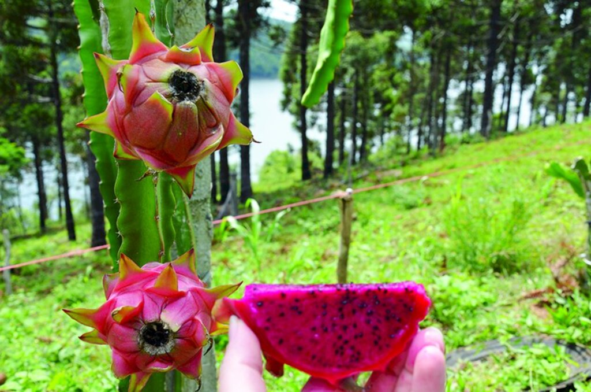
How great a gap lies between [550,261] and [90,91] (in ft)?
10.8

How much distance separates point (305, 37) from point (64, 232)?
1066 centimetres

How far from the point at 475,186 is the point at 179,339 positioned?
621 centimetres

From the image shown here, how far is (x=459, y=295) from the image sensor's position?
2.91m

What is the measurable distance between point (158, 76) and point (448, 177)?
806 centimetres

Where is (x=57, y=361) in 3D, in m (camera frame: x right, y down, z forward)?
(-1.37, 0.95, 2.61)

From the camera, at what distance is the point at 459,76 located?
22.7m

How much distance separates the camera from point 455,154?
1304 centimetres

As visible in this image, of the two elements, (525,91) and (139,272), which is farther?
(525,91)

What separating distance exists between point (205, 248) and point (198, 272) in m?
0.08

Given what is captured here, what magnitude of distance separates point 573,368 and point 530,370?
0.70 ft

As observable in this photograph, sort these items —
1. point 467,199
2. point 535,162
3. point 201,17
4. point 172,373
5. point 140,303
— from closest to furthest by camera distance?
point 140,303 < point 172,373 < point 201,17 < point 467,199 < point 535,162

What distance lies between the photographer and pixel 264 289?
927 millimetres

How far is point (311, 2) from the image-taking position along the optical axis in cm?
1304

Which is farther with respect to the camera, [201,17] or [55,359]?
[55,359]

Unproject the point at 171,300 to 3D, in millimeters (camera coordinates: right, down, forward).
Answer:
(-180, 151, 652)

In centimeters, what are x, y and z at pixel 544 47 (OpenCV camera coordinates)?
(1302, -774, 2361)

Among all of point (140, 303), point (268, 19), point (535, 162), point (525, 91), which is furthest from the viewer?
point (525, 91)

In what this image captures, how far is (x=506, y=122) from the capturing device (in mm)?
21594

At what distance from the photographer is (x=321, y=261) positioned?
15.1 feet

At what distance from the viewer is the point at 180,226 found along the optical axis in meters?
1.08

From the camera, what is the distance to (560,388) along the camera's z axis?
1.93 m

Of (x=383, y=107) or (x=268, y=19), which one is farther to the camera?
(x=383, y=107)
